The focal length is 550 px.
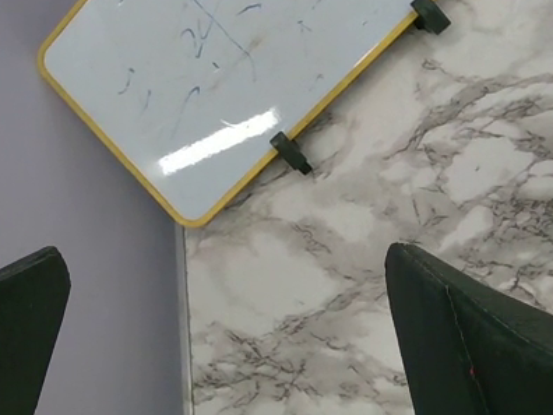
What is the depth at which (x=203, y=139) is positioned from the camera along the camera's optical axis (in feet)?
1.481

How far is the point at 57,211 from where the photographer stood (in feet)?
1.460

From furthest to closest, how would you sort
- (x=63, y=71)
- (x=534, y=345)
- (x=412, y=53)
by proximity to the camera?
1. (x=63, y=71)
2. (x=412, y=53)
3. (x=534, y=345)

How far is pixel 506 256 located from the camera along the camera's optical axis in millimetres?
356

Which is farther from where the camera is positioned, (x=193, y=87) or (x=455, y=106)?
(x=193, y=87)

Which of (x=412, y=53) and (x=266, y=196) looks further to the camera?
(x=266, y=196)

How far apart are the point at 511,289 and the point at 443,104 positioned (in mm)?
142

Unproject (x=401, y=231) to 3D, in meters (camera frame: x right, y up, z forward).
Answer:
(0.089, -0.017, 0.398)

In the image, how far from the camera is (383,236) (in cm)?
40.4

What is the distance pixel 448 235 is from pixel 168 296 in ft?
0.898

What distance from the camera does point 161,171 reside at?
462mm

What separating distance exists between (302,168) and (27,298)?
33.0 centimetres

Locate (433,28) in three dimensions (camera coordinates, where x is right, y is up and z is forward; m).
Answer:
(0.115, 0.131, 0.400)

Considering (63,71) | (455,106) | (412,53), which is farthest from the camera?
(63,71)

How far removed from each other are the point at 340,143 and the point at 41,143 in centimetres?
25.0

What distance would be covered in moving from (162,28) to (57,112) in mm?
123

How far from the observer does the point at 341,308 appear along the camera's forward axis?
407mm

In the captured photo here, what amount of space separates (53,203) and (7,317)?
1.177 ft

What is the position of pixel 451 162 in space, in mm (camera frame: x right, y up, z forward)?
(124, 32, 392)

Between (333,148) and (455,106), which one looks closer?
(455,106)

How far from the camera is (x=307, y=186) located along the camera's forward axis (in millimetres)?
451

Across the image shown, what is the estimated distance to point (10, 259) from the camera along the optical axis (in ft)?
1.299

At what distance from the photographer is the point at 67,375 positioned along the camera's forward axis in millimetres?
409
